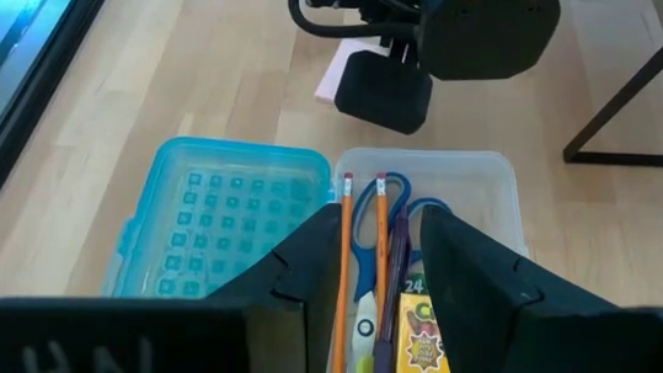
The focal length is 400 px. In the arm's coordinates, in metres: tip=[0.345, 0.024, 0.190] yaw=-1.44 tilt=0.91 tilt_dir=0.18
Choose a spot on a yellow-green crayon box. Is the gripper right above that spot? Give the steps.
Yellow-green crayon box: at (417, 330)
Where the gripper would land: (380, 329)
Offset right in the picture ≈ 0.022 m
Offset up in the picture ≈ -0.003 m
Picture right, in the arm's axes = (cos(yaw), sin(yaw)) = (cos(-1.44), sin(-1.44)) = (0.130, -0.991)
Picture up, in the arm's axes = (-sin(yaw), cos(yaw)) = (0.991, 0.130)
Move = offset right × picture right + offset up × picture up = 0.022 × (0.130, -0.991) + (-0.003) × (0.991, 0.130) = (0.000, -0.022) m
Goal = tip + move = (0.345, 0.024) + (0.000, -0.022) = (0.345, 0.002) m
Distance to move = √(0.000² + (-0.022)²) = 0.022 m
Lined up (within 0.02 m)? 0.022 ≥ 0.02, so no
